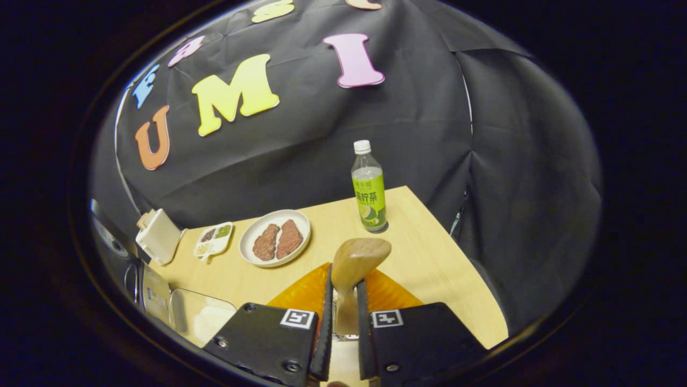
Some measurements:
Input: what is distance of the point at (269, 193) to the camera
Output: The point at (269, 193) sits about 0.654 meters away.
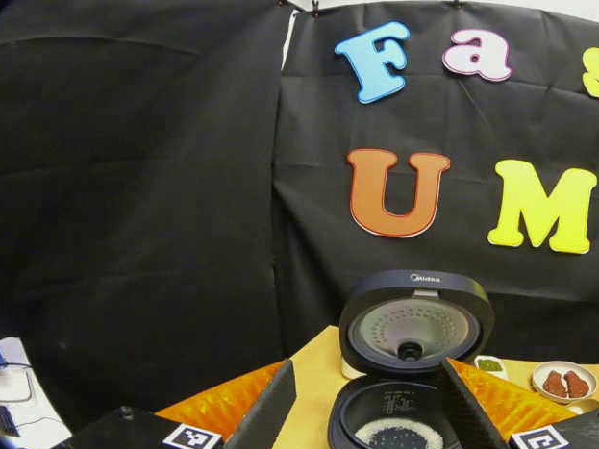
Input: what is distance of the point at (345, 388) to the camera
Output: The point at (345, 388) sits about 0.438 meters away.
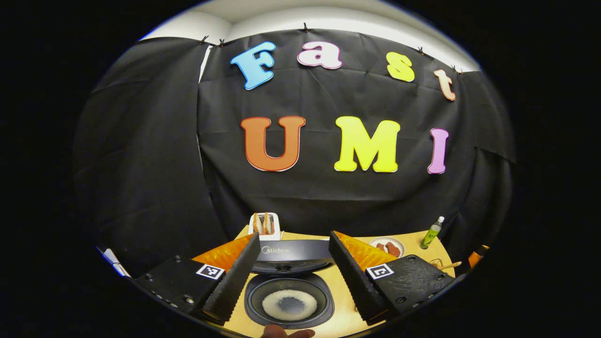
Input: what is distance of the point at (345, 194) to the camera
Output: The point at (345, 194) sits about 0.720 meters away.
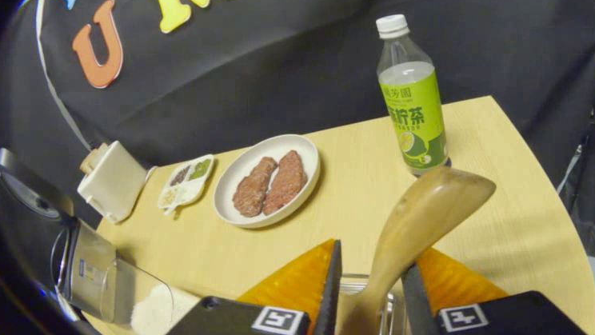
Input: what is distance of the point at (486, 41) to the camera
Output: The point at (486, 41) sits about 0.376 meters away.
